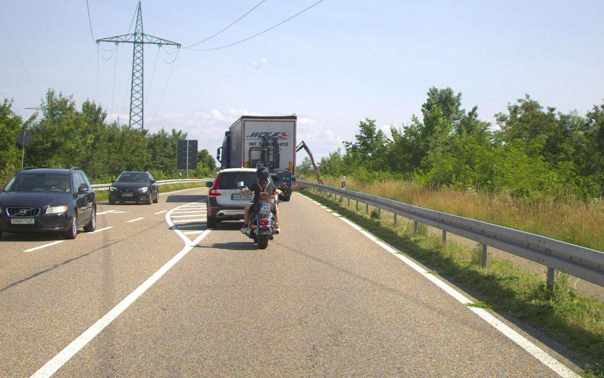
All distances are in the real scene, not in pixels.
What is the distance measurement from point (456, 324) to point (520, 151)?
108 ft

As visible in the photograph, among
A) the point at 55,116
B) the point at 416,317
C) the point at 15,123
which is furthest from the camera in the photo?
the point at 55,116

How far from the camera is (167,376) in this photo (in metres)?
8.19

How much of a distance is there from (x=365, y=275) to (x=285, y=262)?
2.38 metres

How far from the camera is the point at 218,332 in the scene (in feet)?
33.9

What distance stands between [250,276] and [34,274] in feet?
9.93

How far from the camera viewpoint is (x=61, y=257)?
61.0 ft

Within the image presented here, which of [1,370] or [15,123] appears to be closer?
[1,370]

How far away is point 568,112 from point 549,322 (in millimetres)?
54295

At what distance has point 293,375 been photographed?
8227mm

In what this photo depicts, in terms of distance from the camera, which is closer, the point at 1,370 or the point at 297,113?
the point at 1,370

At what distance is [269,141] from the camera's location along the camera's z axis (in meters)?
52.4

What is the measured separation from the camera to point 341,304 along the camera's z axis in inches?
492

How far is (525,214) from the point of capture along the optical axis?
2885 centimetres

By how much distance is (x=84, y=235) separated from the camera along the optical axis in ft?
80.8

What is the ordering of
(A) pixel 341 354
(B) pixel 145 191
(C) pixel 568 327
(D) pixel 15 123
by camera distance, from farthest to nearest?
(D) pixel 15 123, (B) pixel 145 191, (C) pixel 568 327, (A) pixel 341 354

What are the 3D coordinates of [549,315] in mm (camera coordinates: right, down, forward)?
(2435, 1231, 11078)

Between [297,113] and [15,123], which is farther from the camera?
[15,123]

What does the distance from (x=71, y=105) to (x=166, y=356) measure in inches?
2383

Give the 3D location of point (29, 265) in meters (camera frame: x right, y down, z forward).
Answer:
(-4.15, 1.15, 17.11)

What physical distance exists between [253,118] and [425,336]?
4223 centimetres

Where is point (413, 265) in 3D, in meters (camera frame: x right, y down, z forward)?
(1.73, 1.18, 17.47)

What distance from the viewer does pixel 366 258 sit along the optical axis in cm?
1881
